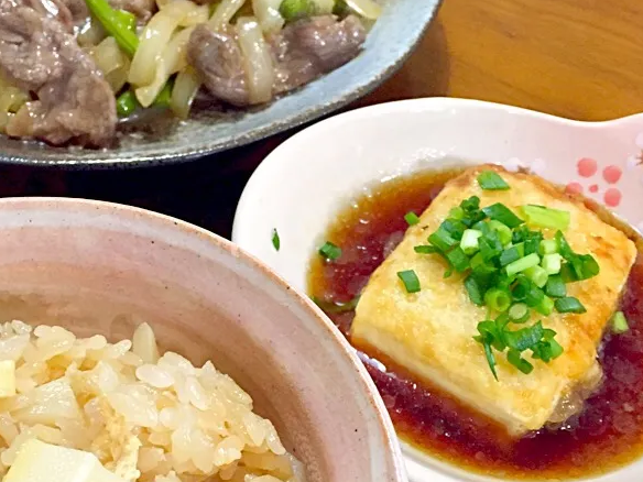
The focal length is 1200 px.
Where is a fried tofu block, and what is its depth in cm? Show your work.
Location: (457, 319)
Opposite edges: (351, 332), (620, 293)
Apparent span = √((620 - 351)² + (332 - 293)²) = 272 px
Actual span ≈ 6.7 cm
Distance from the camera = focal length · actual span / apparent span = 1200 · 6.7 / 272 = 29.6 cm
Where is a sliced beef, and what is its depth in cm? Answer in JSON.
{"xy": [36, 52], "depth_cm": 35.3}
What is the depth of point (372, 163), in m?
0.341
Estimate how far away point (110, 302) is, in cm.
24.7
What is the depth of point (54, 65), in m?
0.351
